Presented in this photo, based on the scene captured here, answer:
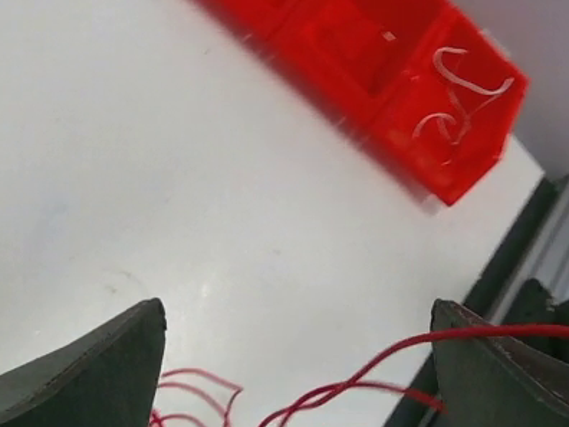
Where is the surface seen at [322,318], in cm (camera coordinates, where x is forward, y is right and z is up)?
(47.8, 3.3, -9.0)

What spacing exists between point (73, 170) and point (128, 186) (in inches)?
1.62

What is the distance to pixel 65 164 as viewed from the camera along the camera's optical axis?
0.429 m

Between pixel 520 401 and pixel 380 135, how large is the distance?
48.6cm

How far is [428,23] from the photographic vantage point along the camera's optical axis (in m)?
0.620

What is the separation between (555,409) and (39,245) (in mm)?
384

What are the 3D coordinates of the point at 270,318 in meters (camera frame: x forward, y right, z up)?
(0.457, -0.011, -0.086)

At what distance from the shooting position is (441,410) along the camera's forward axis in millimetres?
497

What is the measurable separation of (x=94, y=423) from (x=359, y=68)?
57.1 cm

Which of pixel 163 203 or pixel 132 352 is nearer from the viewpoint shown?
pixel 132 352

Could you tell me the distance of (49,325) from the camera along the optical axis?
38.0 cm

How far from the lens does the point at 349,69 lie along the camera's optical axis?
61.2 cm

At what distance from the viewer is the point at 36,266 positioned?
0.391 m

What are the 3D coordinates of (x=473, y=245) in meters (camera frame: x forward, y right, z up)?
(0.600, 0.204, -0.034)

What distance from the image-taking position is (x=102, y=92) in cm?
46.7

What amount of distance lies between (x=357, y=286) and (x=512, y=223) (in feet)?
0.812

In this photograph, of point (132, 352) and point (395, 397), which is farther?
point (395, 397)

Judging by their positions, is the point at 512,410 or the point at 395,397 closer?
the point at 512,410

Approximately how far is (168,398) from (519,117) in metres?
0.589

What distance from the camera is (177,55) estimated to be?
1.694ft

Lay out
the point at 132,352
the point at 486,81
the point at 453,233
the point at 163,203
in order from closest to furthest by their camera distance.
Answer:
the point at 132,352 → the point at 163,203 → the point at 453,233 → the point at 486,81

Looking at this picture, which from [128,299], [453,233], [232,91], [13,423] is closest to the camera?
[13,423]

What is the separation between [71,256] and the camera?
40.4cm
